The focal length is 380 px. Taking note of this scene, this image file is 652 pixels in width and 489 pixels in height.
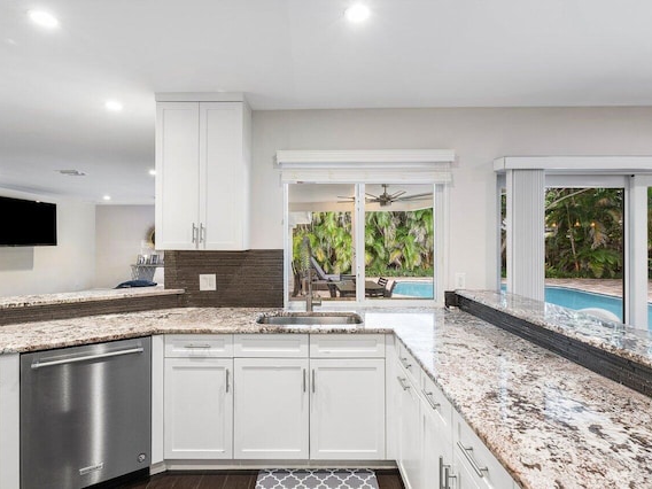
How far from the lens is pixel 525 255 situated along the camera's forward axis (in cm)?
288

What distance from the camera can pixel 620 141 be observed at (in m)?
2.93

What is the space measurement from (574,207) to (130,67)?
3.28 m

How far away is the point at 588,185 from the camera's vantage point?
302 centimetres

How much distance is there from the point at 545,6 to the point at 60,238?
9060mm

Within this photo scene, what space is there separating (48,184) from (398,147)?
19.7 feet

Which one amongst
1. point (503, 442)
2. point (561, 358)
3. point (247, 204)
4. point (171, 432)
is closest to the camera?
point (503, 442)

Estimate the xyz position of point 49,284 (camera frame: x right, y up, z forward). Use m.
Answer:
(-5.64, -0.81, 7.63)

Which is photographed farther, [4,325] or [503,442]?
[4,325]

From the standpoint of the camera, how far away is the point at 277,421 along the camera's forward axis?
2230 mm

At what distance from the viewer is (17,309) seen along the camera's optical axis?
2256mm

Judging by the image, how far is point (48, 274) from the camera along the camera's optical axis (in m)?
7.59

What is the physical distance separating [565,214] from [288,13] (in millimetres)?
2564

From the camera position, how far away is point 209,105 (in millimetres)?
2580

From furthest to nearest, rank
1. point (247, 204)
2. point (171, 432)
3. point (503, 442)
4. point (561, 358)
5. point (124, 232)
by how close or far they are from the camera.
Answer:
1. point (124, 232)
2. point (247, 204)
3. point (171, 432)
4. point (561, 358)
5. point (503, 442)

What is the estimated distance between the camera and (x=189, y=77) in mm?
2326

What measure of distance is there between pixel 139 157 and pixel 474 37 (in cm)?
376

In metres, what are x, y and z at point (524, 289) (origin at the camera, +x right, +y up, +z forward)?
(1.44, -0.33, 2.88)

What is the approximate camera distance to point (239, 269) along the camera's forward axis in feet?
9.48

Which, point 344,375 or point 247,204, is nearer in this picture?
point 344,375

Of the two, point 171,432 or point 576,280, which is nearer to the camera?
point 171,432

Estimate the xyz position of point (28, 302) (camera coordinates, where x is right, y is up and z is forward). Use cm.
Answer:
(-183, -36, 229)

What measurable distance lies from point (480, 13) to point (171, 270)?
2.50 m
